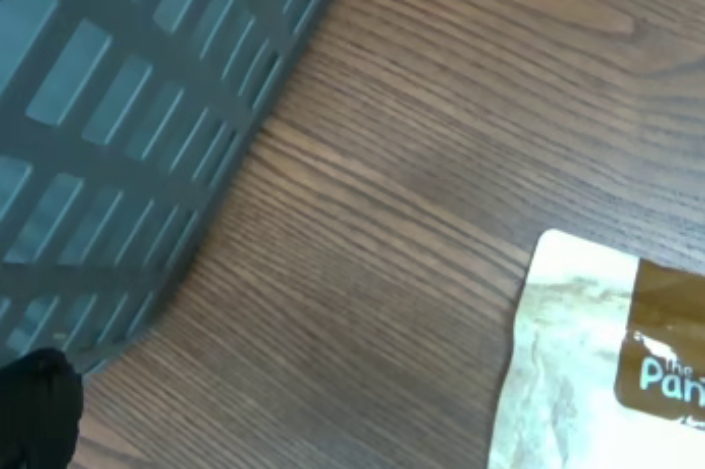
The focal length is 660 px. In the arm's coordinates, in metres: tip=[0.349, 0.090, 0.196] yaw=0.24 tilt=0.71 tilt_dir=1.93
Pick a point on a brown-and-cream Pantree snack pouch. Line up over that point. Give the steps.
Brown-and-cream Pantree snack pouch: at (657, 347)
Going straight down, the gripper lands at: (460, 346)
Error right in the picture ≈ 0.080 m
Error up in the picture ≈ 0.001 m
Picture right, in the arm's axes = (cos(yaw), sin(yaw)) = (cos(0.24), sin(0.24)) = (0.971, 0.238)
Picture up, in the arm's axes = (-sin(yaw), cos(yaw)) = (-0.238, 0.971)
Move = error right × picture right + error up × picture up = 0.080 × (0.971, 0.238) + 0.001 × (-0.238, 0.971) = (0.077, 0.020) m
Target = tip + move = (0.349, 0.090) + (0.077, 0.020) = (0.426, 0.110) m
Distance to move = √(0.077² + 0.020²) = 0.080 m
Lined up to begin with (within 0.02 m)? 0.080 ≥ 0.02, so no
